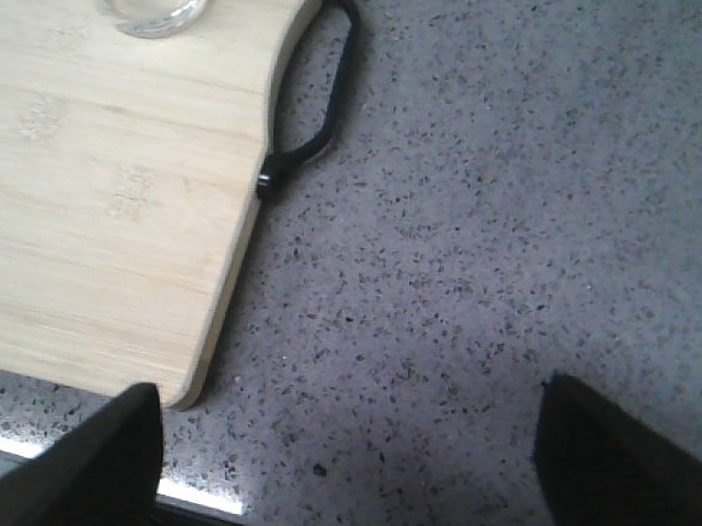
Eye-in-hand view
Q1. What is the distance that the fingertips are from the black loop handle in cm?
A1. 12.6 cm

